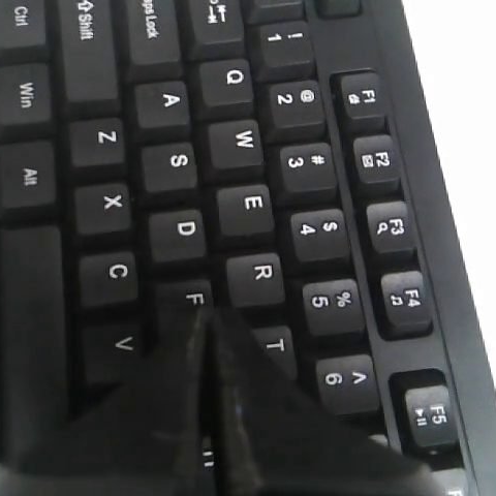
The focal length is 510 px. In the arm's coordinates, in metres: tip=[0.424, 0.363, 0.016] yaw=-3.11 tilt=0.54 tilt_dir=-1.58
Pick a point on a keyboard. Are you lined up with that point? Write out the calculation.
Keyboard: pixel (142, 154)
Spot straight below the gripper: (206, 366)
Error right in the picture ~ -0.018 m
Error up in the picture ~ 0.056 m
Picture right, in the arm's axes = (cos(yaw), sin(yaw)) = (cos(-3.11), sin(-3.11)) = (-1.000, -0.032)
Picture up, in the arm's axes = (-sin(yaw), cos(yaw)) = (0.032, -1.000)
Move = error right * picture right + error up * picture up = -0.018 * (-1.000, -0.032) + 0.056 * (0.032, -1.000) = (0.020, -0.055) m
New position = tip + move = (0.424, 0.363) + (0.020, -0.055) = (0.444, 0.308) m
Length of the move = sqrt(0.020**2 + (-0.055)**2) = 0.059 m
Lined up (within 0.02 m)? 0.059 >= 0.02, so no
